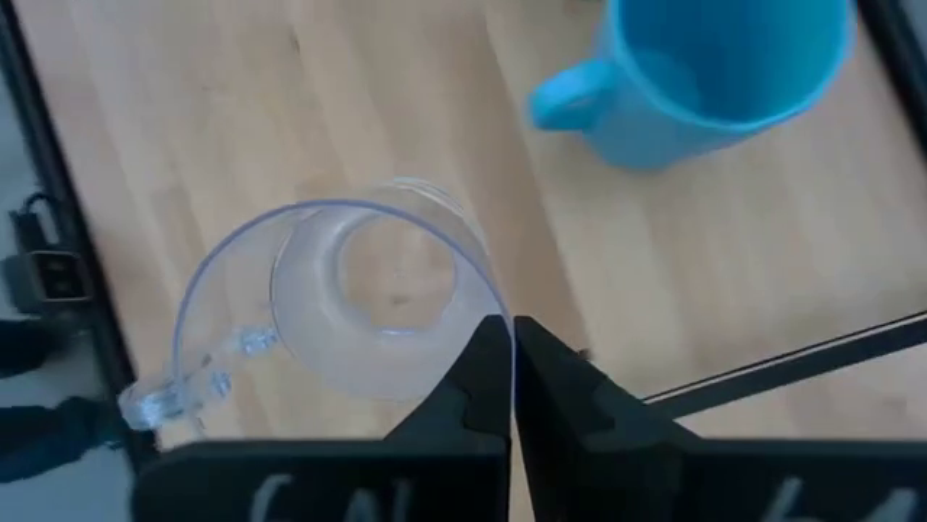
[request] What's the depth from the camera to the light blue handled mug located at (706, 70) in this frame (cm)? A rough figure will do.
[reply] 25 cm
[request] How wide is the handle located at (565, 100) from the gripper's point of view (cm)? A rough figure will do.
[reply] 3 cm
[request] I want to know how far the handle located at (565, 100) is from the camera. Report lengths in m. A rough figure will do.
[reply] 0.19 m
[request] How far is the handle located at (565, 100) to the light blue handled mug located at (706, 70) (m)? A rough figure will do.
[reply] 0.11 m
